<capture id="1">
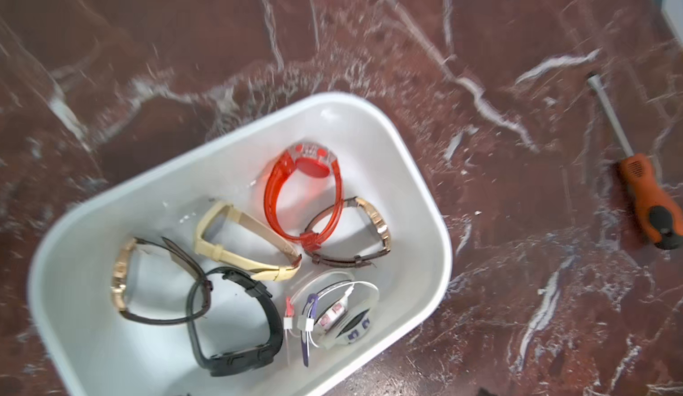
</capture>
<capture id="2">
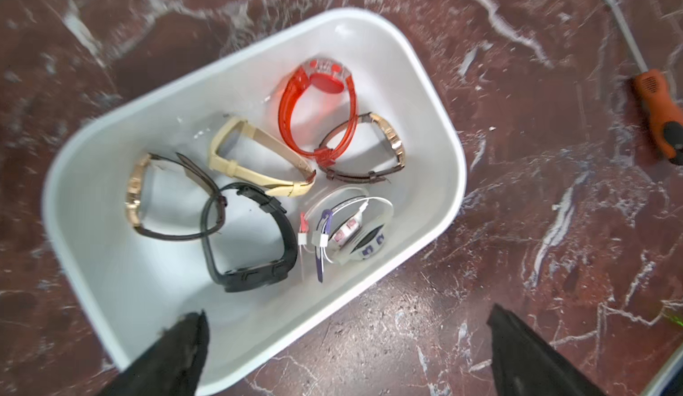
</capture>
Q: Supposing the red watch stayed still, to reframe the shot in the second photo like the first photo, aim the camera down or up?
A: Up.
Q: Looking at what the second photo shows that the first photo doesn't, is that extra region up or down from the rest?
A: Down.
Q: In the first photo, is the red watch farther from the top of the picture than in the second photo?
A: Yes.
